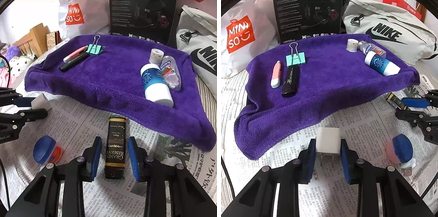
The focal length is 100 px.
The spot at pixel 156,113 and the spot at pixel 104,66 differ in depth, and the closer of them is the spot at pixel 156,113.
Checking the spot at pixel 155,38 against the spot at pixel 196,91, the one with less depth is the spot at pixel 196,91.
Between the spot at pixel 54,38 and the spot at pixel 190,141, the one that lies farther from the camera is the spot at pixel 54,38.
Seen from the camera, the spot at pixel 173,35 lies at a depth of 20.9 centimetres.
